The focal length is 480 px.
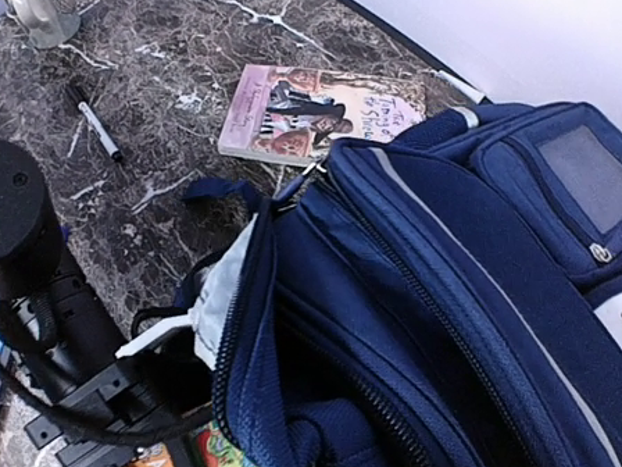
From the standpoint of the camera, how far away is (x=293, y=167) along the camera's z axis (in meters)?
0.453

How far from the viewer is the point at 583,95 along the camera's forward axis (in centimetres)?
40.9

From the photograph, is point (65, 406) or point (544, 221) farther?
point (544, 221)

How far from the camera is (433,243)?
0.179m

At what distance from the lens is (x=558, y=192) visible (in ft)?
0.967

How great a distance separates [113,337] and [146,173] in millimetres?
250

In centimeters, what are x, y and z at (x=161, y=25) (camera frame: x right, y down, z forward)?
(-18.6, -26.6, 54.6)

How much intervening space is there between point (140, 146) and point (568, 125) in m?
0.400

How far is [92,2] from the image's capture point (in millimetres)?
579

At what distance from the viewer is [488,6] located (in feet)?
1.433

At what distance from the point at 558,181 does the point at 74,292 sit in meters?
0.314

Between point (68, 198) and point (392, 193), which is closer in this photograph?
point (392, 193)

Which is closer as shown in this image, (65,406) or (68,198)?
(65,406)

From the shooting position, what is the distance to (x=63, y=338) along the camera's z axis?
21.5cm

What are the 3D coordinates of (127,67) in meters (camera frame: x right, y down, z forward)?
(-0.216, -0.199, 0.513)

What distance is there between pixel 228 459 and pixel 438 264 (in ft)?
0.494

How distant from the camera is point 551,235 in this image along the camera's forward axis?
0.275 m

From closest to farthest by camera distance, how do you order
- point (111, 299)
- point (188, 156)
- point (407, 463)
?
point (407, 463) → point (111, 299) → point (188, 156)

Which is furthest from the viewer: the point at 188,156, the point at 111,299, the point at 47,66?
the point at 47,66

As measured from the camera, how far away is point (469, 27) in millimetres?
475

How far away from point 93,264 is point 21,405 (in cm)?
14.5

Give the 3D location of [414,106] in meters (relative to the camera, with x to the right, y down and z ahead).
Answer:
(0.109, -0.133, 0.481)

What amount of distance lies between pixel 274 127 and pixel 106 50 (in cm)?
26.3
